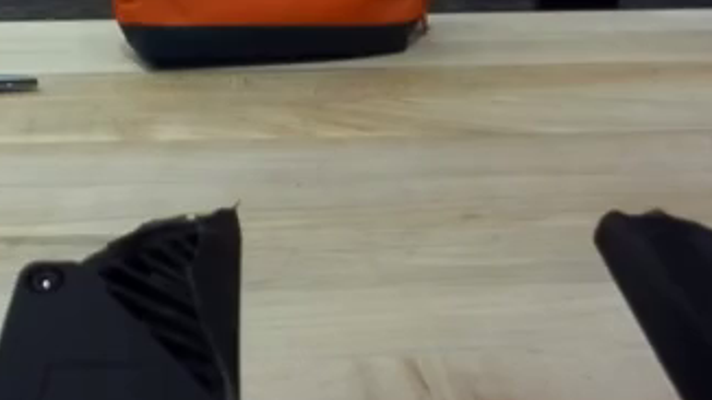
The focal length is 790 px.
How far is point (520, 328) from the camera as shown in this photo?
40.6 centimetres

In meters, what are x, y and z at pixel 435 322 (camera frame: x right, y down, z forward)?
(0.038, 0.060, 0.404)

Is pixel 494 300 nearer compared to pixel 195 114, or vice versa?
pixel 494 300

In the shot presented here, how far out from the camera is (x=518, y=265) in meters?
0.44

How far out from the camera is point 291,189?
0.48 m

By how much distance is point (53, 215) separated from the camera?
0.44 metres

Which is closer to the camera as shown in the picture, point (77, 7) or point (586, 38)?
point (586, 38)

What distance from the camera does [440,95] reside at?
1.881 ft

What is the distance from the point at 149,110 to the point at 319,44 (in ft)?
0.46

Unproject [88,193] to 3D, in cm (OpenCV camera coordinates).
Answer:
(-16.0, -0.4, 46.0)

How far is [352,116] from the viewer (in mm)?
546

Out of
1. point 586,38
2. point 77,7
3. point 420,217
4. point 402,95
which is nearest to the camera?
point 420,217

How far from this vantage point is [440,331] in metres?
0.40

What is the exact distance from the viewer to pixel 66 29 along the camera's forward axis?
0.62 meters

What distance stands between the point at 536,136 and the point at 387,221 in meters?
0.14

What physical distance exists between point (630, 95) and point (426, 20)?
0.17 metres

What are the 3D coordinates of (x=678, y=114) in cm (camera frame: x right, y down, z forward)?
(21.4, -5.8, 57.1)

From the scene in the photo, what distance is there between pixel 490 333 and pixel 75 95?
330mm

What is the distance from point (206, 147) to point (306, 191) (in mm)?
77

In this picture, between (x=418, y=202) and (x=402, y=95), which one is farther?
(x=402, y=95)

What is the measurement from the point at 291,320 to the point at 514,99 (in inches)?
10.28

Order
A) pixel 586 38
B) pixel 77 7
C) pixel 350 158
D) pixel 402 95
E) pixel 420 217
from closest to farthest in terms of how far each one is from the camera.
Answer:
pixel 420 217
pixel 350 158
pixel 402 95
pixel 586 38
pixel 77 7

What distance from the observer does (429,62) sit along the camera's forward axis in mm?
610
